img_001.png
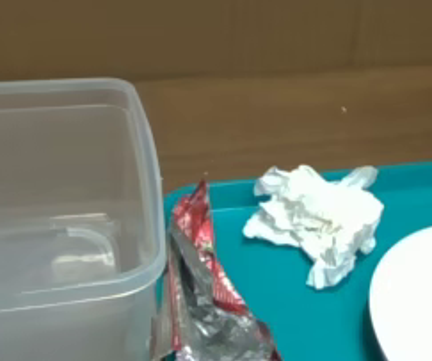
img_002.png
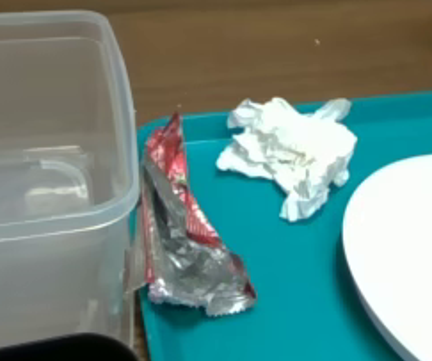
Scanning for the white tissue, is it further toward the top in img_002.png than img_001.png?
yes
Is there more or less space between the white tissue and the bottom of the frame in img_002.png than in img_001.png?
more
